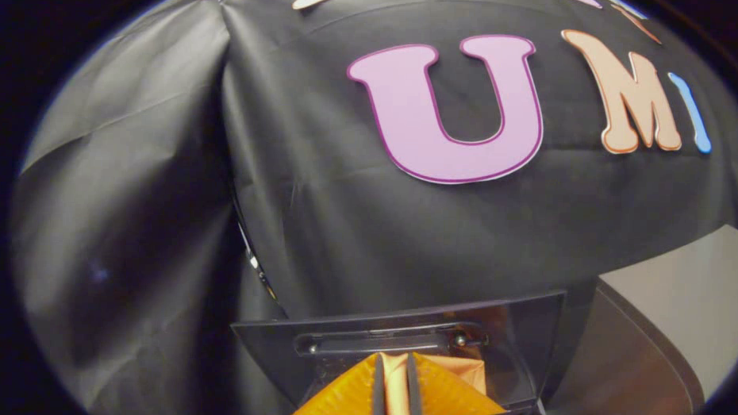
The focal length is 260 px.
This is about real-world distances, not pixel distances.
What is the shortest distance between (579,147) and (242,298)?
2.108ft

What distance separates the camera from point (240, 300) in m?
0.388

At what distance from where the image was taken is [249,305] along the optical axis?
0.402 meters

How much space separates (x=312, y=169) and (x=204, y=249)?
0.235 meters

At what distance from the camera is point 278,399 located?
33.6 cm

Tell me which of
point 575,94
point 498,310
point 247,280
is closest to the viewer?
point 498,310

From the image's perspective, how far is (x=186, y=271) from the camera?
31.4cm

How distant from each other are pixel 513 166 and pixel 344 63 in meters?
0.345

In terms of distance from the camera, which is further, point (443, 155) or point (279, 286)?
point (279, 286)

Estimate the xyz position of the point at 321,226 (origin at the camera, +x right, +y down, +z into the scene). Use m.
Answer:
(-0.083, 0.036, 0.450)

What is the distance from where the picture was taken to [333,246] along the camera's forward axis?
1.491 feet

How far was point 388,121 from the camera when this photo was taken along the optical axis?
39.8cm

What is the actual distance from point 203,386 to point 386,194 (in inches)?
18.89

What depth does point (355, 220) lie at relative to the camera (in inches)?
17.46

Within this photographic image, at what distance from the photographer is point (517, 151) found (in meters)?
0.350

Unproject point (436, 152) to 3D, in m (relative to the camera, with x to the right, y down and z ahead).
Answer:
(0.101, -0.101, 0.390)

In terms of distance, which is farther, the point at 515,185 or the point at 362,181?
the point at 362,181

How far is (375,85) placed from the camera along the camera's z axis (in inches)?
15.21

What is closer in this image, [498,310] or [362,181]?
[498,310]

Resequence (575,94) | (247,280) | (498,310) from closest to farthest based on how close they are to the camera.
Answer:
(498,310) → (575,94) → (247,280)

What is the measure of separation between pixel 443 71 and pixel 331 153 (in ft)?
0.790

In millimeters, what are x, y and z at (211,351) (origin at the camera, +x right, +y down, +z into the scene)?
(-265, 242, 297)

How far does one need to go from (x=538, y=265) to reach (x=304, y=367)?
0.412 metres
